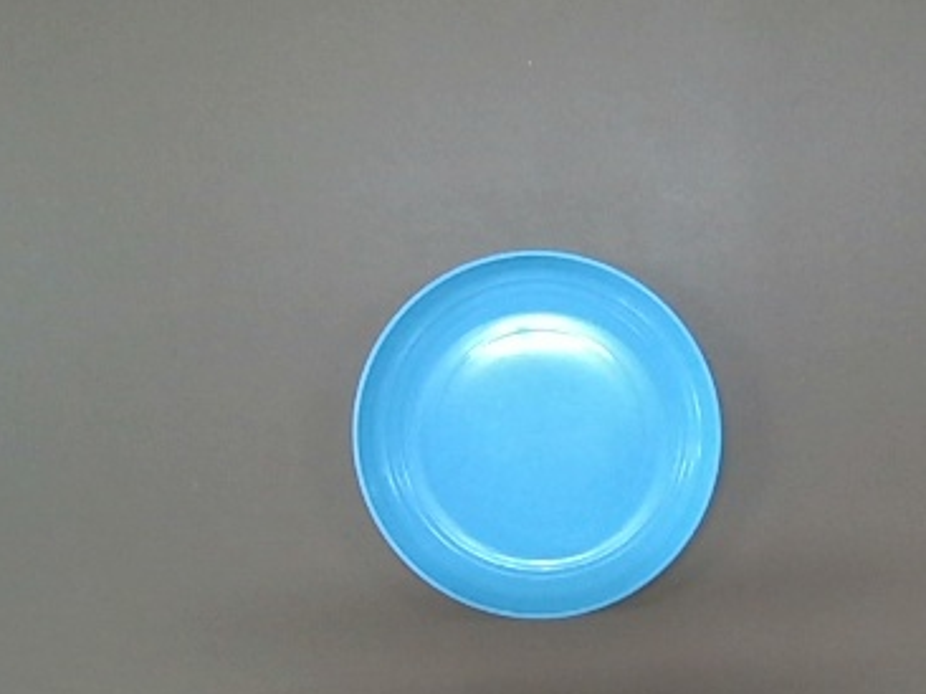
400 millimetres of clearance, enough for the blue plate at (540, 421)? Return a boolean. True
